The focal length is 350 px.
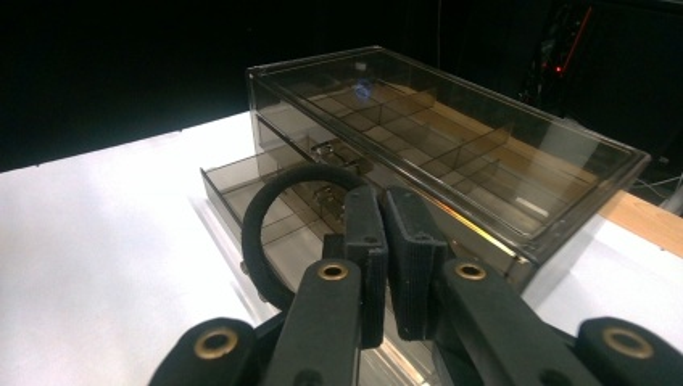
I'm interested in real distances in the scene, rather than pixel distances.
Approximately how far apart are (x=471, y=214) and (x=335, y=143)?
0.302 feet

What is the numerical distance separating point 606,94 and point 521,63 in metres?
0.566

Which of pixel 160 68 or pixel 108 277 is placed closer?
pixel 108 277

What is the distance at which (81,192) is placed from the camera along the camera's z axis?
304mm

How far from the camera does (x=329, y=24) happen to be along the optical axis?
1.102 meters

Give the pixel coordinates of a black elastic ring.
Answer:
(277,234)

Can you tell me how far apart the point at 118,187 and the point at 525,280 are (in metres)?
0.326

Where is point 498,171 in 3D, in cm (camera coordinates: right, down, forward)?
(11.0, -1.5, 24.5)

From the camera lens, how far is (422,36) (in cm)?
132.1

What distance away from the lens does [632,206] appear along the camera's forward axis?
1.172 ft

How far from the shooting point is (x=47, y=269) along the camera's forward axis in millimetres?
240

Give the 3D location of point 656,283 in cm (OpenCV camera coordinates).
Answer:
(23.6, 6.8, 26.0)

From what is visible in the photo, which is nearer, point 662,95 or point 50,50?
point 50,50

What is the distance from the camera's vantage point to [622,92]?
1.504m

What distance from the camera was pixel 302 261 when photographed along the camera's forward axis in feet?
0.835

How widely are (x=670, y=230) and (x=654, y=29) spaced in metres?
1.546

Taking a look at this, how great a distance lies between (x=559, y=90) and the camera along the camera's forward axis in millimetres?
1774

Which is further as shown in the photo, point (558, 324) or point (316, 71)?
point (316, 71)
